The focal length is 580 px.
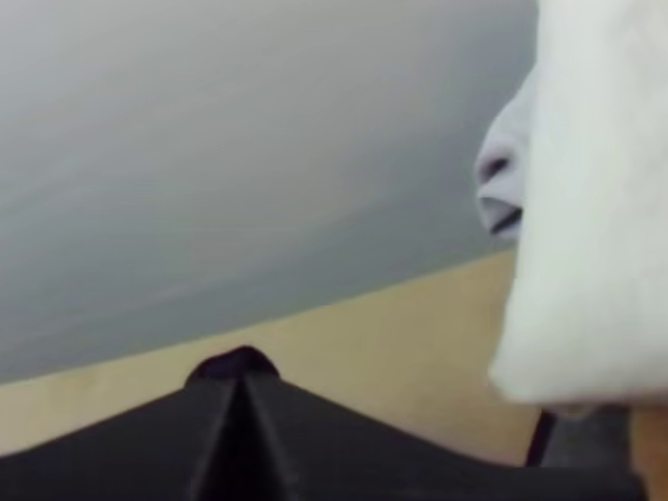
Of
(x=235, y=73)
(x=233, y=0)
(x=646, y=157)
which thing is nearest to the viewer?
(x=646, y=157)

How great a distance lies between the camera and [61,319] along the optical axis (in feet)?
1.831

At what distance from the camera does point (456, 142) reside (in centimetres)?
40.9

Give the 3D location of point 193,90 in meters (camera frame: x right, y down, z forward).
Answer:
(-0.096, -0.112, 0.385)

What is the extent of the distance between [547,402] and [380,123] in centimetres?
32.8

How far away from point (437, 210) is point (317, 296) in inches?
5.32

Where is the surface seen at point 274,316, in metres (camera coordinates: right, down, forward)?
(-0.055, 0.061, 0.532)

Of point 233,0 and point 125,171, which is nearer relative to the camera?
point 233,0

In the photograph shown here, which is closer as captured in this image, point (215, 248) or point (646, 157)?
point (646, 157)

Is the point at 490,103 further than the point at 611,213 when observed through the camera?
Yes

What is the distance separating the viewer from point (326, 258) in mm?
485

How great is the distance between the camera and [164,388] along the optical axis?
350 mm

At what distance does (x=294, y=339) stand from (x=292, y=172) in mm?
145

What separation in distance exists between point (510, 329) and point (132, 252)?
441mm

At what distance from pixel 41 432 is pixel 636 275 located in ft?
1.323

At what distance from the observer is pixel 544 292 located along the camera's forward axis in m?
0.095

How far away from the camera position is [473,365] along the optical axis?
10.80 inches

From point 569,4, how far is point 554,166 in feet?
0.122

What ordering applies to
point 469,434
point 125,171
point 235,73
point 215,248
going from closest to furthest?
point 469,434 → point 235,73 → point 125,171 → point 215,248

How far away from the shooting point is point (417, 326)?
1.000 ft

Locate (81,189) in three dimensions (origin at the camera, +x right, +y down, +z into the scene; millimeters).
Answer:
(-207, -50, 445)

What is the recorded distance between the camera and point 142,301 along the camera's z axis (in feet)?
1.739

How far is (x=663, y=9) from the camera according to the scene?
87 millimetres
